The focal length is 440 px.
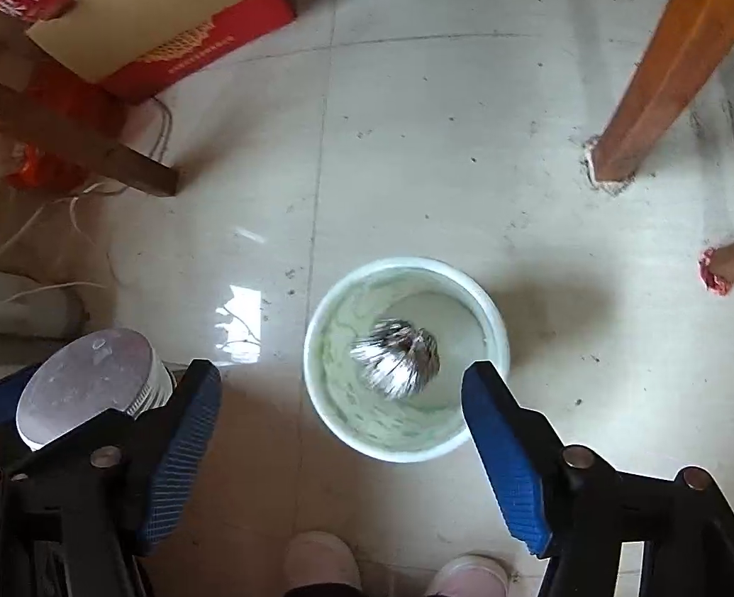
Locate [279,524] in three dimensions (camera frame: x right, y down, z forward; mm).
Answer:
(-124, 339, 582)

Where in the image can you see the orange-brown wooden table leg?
(698,3)

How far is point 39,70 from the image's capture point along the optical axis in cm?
53.3

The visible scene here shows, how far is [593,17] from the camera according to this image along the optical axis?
514 mm

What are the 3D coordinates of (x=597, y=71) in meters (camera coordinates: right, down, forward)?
(0.345, -0.320, 0.512)

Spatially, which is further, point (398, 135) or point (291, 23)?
point (291, 23)

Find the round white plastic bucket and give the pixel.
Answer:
(482, 309)

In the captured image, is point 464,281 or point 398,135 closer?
point 464,281

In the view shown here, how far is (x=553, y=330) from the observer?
0.515 metres

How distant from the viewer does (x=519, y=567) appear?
0.495 meters

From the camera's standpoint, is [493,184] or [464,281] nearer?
[464,281]

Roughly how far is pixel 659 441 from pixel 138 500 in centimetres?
60.8

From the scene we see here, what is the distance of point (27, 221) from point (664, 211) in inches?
46.60

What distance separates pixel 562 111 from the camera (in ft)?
1.722

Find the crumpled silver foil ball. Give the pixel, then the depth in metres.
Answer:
(396, 359), 0.450 metres

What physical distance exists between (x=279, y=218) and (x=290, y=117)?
16.3 cm

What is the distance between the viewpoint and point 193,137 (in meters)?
0.671

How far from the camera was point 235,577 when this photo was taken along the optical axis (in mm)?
593

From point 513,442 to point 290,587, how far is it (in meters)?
0.581

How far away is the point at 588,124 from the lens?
51.5 cm
